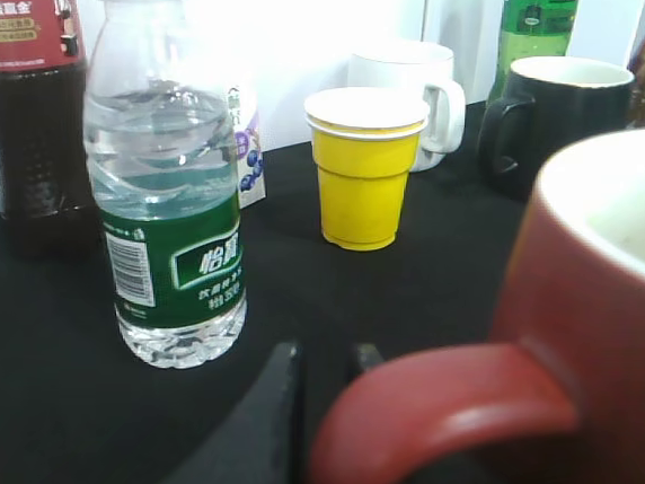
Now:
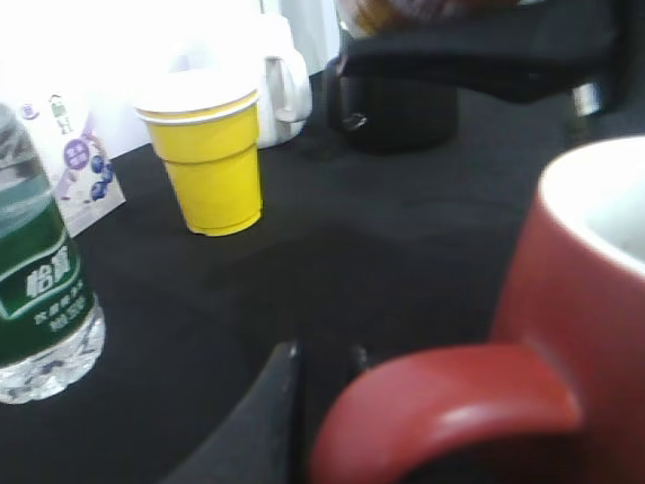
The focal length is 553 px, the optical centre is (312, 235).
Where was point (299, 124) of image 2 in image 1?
[441, 156]
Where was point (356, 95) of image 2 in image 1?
[512, 139]
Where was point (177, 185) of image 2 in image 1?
[325, 194]
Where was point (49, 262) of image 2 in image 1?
[223, 245]
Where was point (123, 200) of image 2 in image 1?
[263, 195]
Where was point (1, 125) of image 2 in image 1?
[218, 113]
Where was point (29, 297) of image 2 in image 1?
[201, 273]
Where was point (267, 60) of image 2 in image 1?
[427, 88]
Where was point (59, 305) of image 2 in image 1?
[220, 286]
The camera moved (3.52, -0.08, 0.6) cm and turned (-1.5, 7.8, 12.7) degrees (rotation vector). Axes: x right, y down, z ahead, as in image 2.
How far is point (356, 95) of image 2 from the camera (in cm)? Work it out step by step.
Same point in image 1: (512, 139)
Lens distortion: small
Corrected for the turn = (512, 139) rotated by (1.5, -7.8, -12.7) degrees = (405, 95)
Disparity in x = 405 - 356 = 49 px
Pixels from centre = 405 - 312 = 93 px
Depth = (focal length * move right - pixels from centre * move ahead) / disparity = (553 * 3.52 - 93 * 0.6) / 49 = (1946.56 - 55.8) / 49 = 1890.76 / 49 = 38.6 cm
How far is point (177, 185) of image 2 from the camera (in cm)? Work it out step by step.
Same point in image 1: (325, 194)
Lens distortion: small
Corrected for the turn = (325, 194) rotated by (1.5, -7.8, -12.7) degrees = (239, 186)
Disparity in x = 239 - 177 = 62 px
Pixels from centre = 239 - 312 = -73 px
Depth = (focal length * move right - pixels from centre * move ahead) / disparity = (553 * 3.52 - (-73) * 0.6) / 62 = (1946.56 - (-43.8)) / 62 = 1990.36 / 62 = 32.1 cm
